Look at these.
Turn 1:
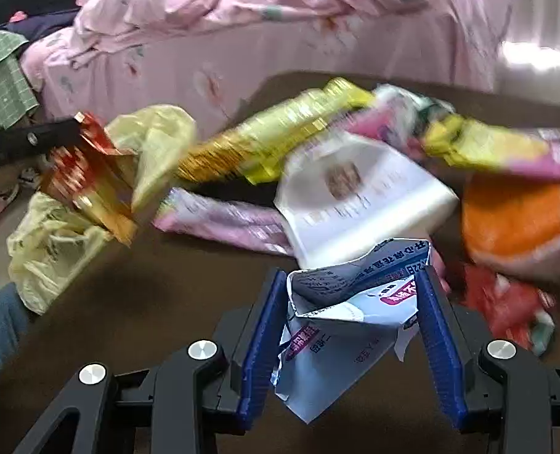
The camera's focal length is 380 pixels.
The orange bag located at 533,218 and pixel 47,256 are 45.4 cm apart.
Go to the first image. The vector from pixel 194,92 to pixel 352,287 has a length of 77.8 cm.
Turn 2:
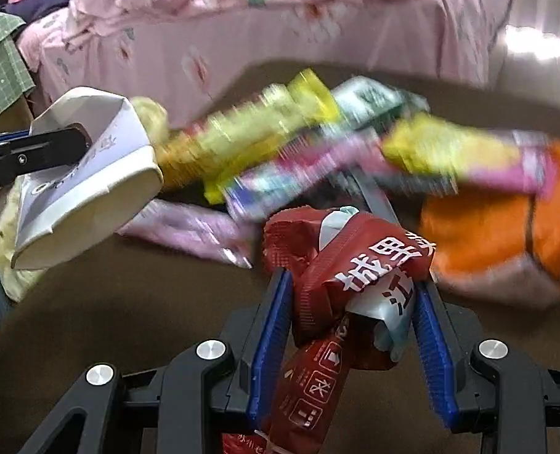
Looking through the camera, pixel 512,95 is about 38.0 cm away.
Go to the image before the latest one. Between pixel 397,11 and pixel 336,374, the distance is 50.8 cm.
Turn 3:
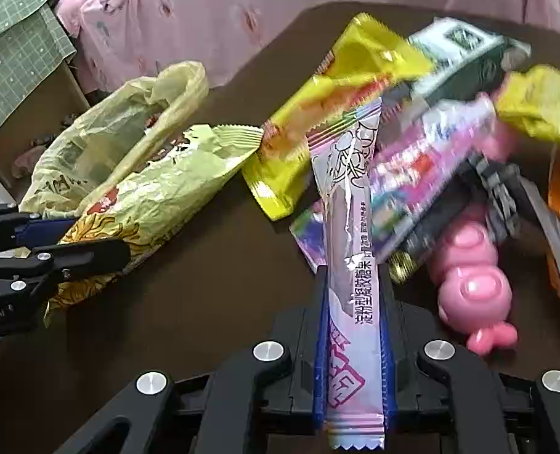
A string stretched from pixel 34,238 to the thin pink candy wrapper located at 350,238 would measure 18.1 cm.
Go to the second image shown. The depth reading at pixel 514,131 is 33.1 cm.
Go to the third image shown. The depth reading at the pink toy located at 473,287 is 13.2 cm.
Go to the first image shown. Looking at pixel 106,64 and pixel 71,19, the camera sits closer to pixel 106,64.
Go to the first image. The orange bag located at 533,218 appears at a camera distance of 21.1 cm.
